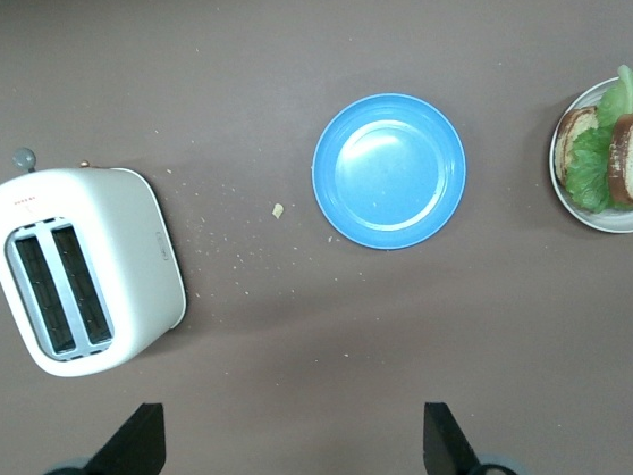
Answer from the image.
How far in the gripper's pointing direction does the toaster at <84, 258> lie beyond the fingertips? [inches] Roughly is fine.
Around 12 in.
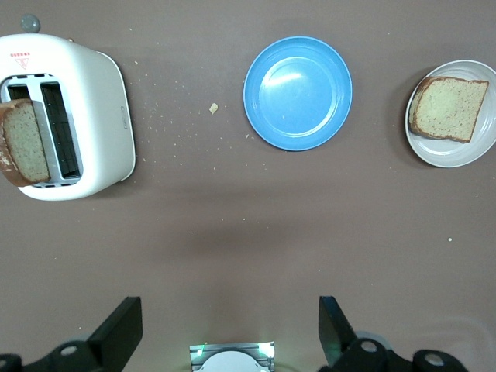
How far in the gripper's pointing direction does the bread slice at <23, 160> lie beyond the fingertips? [inches] Roughly is fine.
Around 8 in.
